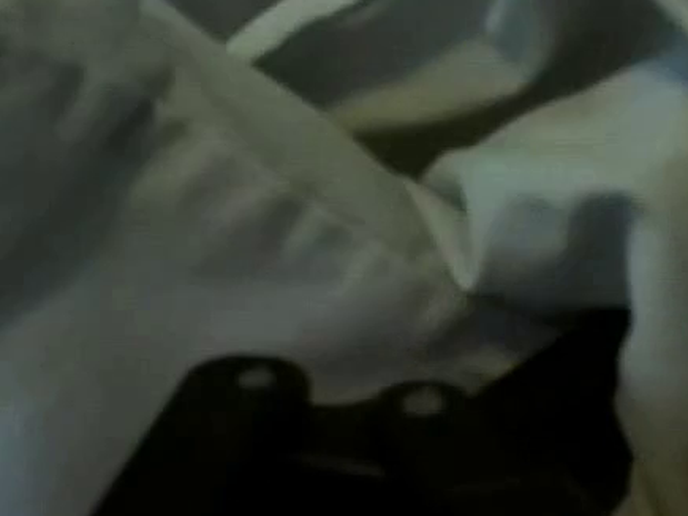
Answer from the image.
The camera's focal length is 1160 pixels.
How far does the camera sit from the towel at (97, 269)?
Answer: 15.1 cm
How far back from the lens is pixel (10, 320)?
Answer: 15.2 cm
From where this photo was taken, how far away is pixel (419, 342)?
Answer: 15.5 cm
